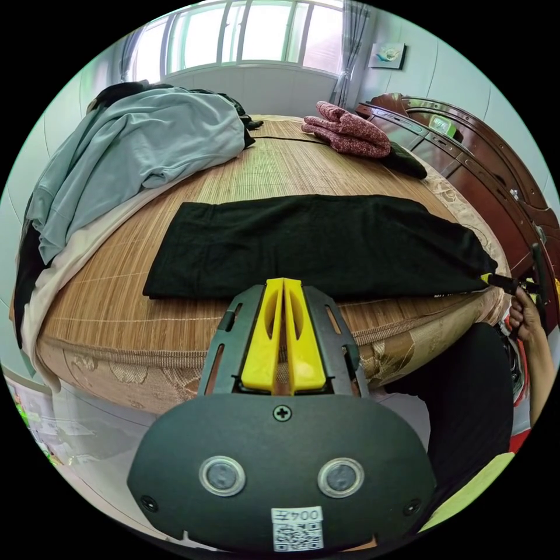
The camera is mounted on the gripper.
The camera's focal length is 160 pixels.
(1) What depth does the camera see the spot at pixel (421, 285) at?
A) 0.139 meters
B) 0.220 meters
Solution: B) 0.220 meters
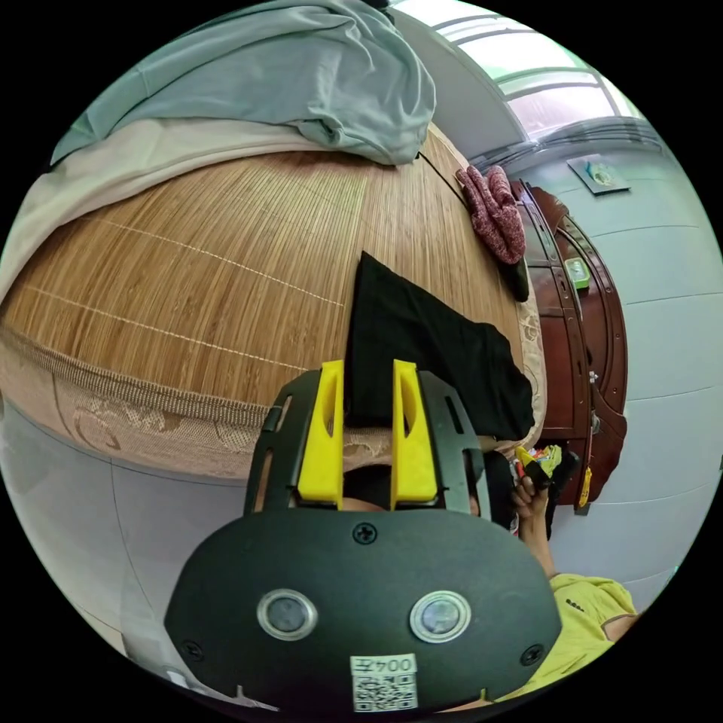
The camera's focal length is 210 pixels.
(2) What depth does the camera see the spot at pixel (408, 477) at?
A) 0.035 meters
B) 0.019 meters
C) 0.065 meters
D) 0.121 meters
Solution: C) 0.065 meters
